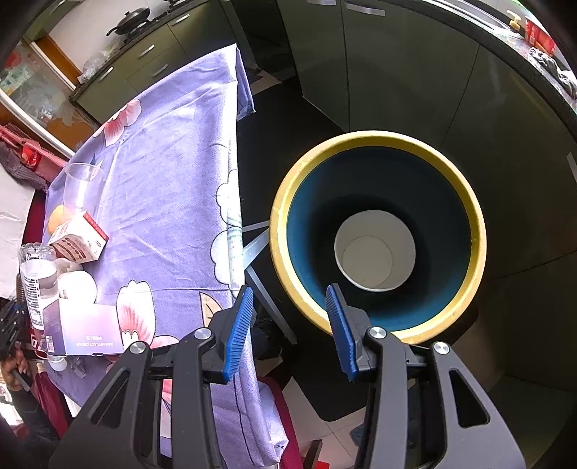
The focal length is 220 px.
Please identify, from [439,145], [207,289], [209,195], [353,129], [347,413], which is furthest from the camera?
[353,129]

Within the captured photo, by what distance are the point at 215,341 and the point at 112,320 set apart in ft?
0.725

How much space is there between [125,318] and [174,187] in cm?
15.7

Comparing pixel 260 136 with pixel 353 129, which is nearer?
pixel 353 129

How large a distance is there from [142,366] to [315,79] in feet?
3.608

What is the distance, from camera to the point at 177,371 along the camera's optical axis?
0.054 metres

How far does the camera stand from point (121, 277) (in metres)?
0.203

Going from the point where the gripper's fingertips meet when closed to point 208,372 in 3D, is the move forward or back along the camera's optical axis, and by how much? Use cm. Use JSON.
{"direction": "back", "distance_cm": 6.9}

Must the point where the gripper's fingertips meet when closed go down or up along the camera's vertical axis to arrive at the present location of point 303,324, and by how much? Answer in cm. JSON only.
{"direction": "down", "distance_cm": 29.5}

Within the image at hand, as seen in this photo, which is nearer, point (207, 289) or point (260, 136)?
point (207, 289)

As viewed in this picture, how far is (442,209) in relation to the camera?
234 millimetres

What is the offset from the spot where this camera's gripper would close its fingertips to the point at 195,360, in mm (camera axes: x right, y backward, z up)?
(-31, 69, -3)

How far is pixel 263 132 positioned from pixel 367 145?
1.031 meters

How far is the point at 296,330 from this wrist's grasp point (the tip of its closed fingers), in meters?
0.749

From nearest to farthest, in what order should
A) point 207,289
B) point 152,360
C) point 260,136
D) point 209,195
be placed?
point 152,360
point 207,289
point 209,195
point 260,136

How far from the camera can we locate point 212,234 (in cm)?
18.7

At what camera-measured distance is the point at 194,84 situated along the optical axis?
10.88 inches

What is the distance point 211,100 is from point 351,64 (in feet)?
1.909

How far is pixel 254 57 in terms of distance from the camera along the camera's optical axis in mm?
1210

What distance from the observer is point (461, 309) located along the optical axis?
155mm

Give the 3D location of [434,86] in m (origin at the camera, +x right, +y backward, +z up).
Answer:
(0.348, -0.338, 0.354)

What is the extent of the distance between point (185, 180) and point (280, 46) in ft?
3.695

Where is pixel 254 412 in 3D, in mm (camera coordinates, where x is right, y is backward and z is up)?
(-24, -130, -134)

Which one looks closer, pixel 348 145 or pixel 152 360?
pixel 152 360

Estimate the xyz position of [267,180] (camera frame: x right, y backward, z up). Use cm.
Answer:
(-9.0, -103.2, 27.3)

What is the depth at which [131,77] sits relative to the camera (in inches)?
39.91

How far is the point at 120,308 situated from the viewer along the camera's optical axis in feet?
0.629
